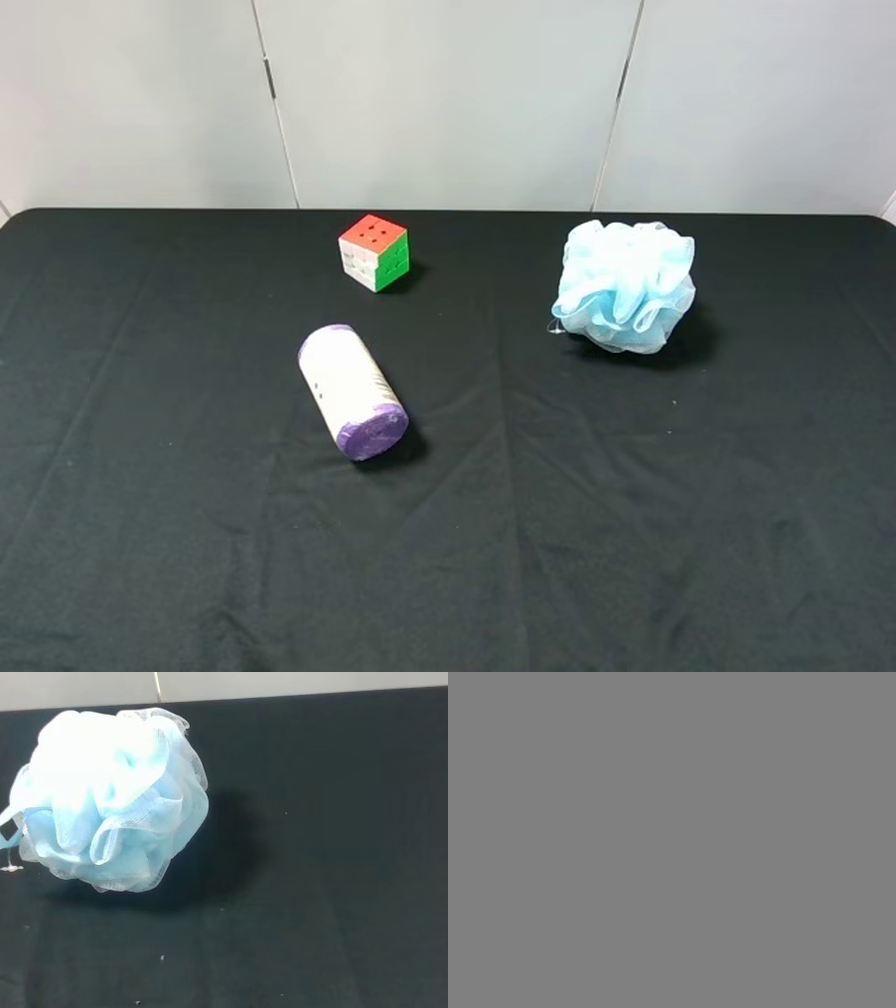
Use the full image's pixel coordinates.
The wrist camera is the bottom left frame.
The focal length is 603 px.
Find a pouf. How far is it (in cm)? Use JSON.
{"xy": [108, 798], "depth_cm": 41.0}
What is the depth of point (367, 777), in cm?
54.7
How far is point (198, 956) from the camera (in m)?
0.430
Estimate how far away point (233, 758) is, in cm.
57.2
